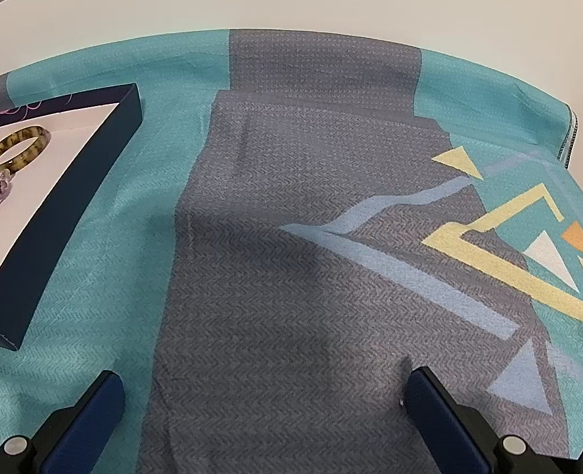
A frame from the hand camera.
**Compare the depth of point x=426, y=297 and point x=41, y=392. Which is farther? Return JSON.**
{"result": "point x=426, y=297"}

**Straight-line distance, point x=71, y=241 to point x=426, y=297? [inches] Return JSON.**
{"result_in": 6.6}

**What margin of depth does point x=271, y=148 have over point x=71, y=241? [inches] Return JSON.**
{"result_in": 2.0}

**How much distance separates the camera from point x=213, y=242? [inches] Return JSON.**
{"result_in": 5.8}

